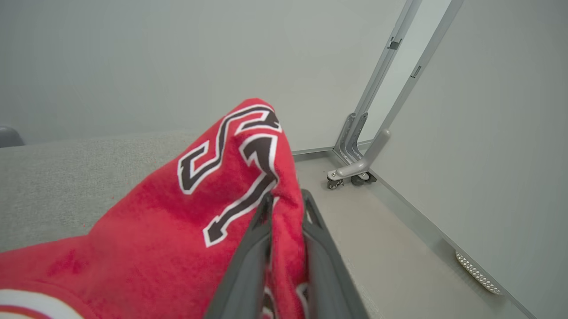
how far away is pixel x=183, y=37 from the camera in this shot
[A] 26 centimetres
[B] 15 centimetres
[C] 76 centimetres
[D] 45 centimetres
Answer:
D
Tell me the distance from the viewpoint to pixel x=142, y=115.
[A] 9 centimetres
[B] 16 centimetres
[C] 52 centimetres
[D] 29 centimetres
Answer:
C
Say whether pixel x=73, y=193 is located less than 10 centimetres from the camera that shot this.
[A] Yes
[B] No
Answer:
B
